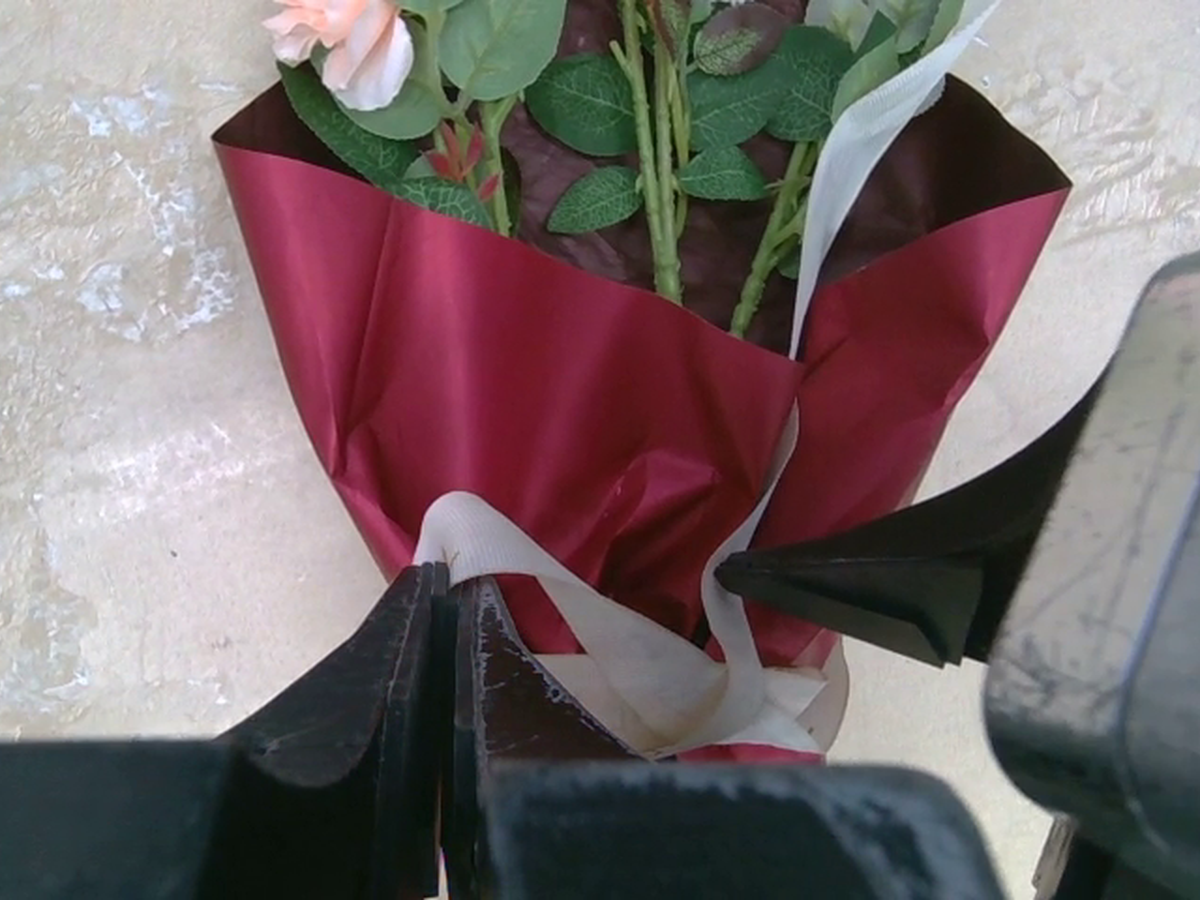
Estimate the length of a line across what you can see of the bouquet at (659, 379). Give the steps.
Physical size ≈ 17.1 cm
Endpoints: (287, 379), (970, 379)
Size in pixels = 970 - 287 = 683 px
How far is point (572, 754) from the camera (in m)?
0.071
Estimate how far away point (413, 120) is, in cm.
22.7
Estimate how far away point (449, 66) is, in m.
0.213
